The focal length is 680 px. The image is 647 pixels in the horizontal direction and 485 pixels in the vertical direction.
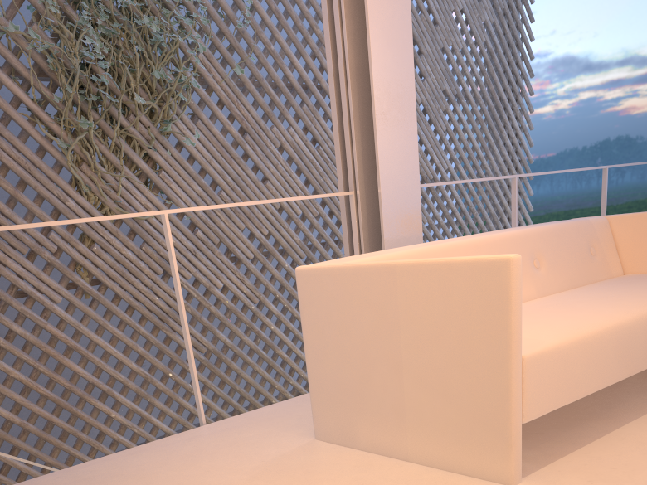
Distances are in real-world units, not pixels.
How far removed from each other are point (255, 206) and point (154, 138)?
2.12ft

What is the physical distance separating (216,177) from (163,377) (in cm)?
96

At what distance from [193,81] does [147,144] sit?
0.38m

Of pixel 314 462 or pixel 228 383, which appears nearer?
pixel 314 462

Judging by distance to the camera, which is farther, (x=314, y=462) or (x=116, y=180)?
(x=116, y=180)

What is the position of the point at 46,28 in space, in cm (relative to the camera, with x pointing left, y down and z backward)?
(104, -74, -301)

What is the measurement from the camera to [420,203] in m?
2.01

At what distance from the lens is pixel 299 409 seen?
1664 millimetres

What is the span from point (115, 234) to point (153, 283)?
0.86 ft

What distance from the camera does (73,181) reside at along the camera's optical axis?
303cm

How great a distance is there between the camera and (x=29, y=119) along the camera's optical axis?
2.97 metres

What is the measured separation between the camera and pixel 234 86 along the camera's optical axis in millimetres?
3662

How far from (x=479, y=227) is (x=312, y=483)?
4389 millimetres

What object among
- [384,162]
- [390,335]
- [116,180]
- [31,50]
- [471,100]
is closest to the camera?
[390,335]

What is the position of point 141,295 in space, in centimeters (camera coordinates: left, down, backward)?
(81, 23, -316)

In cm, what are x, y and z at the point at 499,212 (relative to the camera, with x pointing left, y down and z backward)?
(-129, -18, -546)

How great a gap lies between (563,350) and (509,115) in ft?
15.3

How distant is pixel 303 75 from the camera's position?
4014 mm

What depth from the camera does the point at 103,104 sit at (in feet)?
10.2

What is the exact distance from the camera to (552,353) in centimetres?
109

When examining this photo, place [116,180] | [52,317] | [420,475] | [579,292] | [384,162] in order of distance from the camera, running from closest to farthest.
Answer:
[420,475] < [579,292] < [384,162] < [116,180] < [52,317]

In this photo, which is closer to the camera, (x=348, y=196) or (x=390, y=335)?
(x=390, y=335)

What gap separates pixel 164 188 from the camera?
332cm
